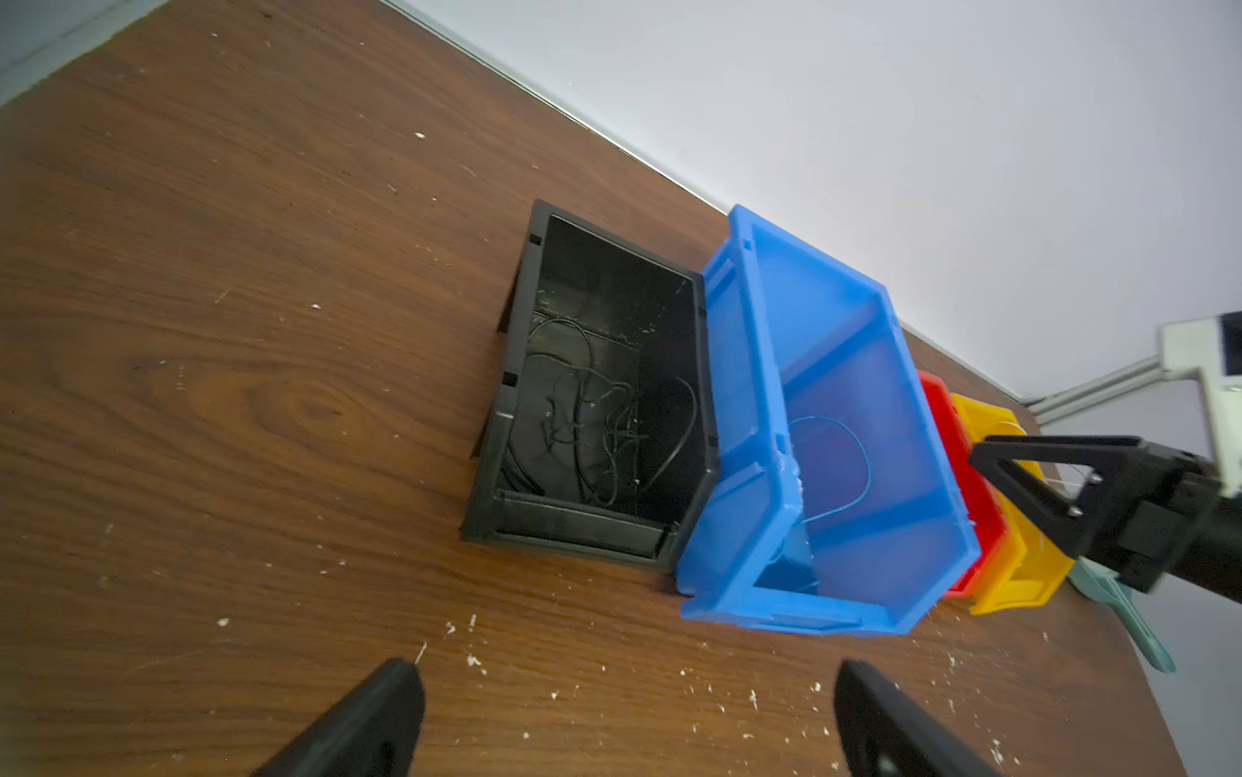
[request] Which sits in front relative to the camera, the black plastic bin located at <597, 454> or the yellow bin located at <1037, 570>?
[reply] The black plastic bin
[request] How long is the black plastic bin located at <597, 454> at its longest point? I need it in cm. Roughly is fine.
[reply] Roughly 18 centimetres
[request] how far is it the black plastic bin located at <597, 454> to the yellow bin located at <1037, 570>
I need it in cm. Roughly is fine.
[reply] Roughly 45 centimetres
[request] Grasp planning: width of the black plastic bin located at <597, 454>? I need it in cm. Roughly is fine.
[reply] Roughly 12 centimetres
